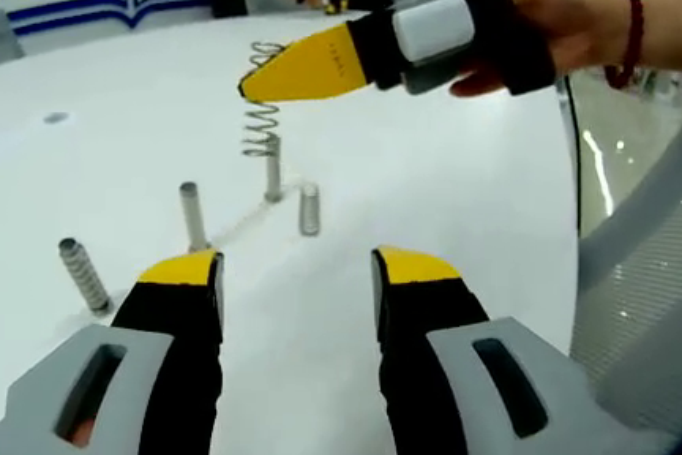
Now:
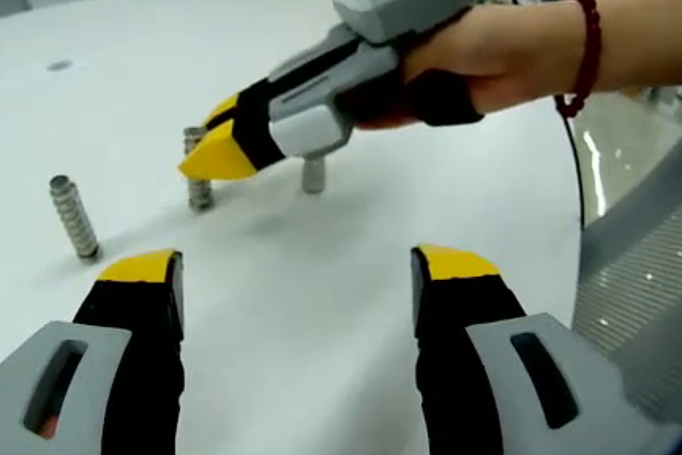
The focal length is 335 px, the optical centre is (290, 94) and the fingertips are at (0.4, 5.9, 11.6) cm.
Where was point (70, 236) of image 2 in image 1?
[81, 292]
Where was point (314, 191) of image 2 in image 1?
[311, 233]
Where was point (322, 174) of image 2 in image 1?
[317, 215]
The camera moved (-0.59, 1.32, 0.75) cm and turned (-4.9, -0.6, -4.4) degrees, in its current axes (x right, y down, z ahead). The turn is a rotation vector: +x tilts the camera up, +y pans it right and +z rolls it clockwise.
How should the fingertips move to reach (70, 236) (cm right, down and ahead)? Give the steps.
Same point in image 1: (81, 292)
Lens distortion: too large to triangulate
Estimated depth ≈ 14.2 cm
Right of the camera ≈ -12.0 cm
Down from the camera ≈ 7.7 cm
Offset = (right, down, depth) - fingertips = (-12.0, 7.7, 14.2) - (0.4, 5.9, 11.6) = (-12.4, 1.8, 2.6) cm
Between the fingers? no
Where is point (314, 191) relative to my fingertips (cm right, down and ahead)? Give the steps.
Same point in image 1: (311, 233)
Lens distortion: too large to triangulate
Estimated depth ≈ 23.6 cm
Right of the camera ≈ 1.8 cm
Down from the camera ≈ 7.1 cm
Offset = (right, down, depth) - fingertips = (1.8, 7.1, 23.6) - (0.4, 5.9, 11.6) = (1.4, 1.2, 12.0) cm
Between the fingers? no
